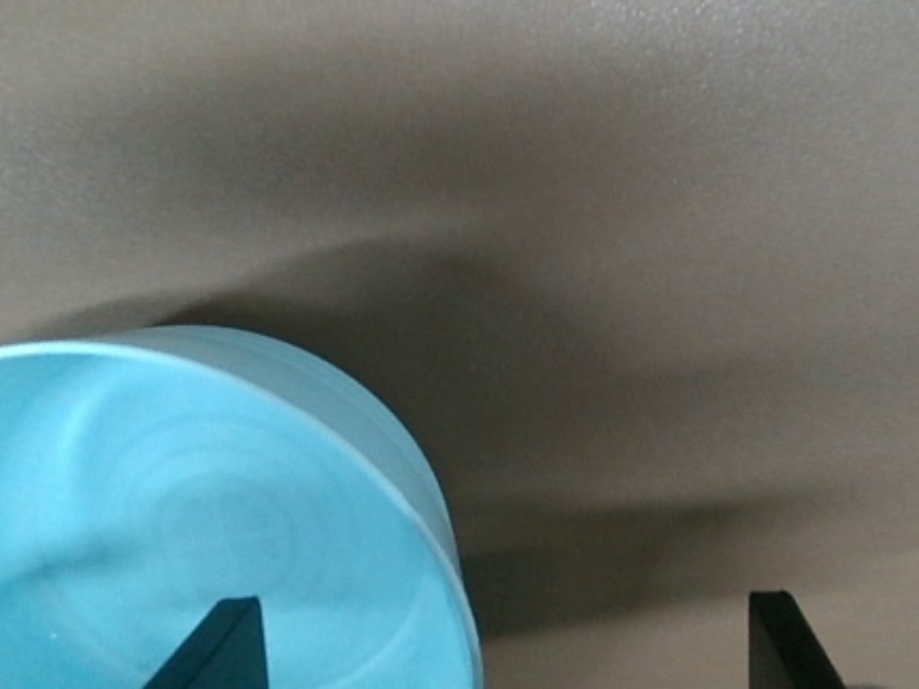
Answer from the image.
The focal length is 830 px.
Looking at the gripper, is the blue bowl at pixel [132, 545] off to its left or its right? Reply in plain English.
For alignment with the blue bowl at pixel [132, 545], the direction of travel is left.

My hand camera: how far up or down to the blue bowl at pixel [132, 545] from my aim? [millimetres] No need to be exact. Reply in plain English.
The up/down offset of the blue bowl at pixel [132, 545] from the tool axis, in the end effector's frame, is 7 mm up.

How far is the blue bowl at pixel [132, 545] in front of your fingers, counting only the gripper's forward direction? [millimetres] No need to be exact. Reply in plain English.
In the gripper's forward direction, the gap from the tips to the blue bowl at pixel [132, 545] measures 16 mm.

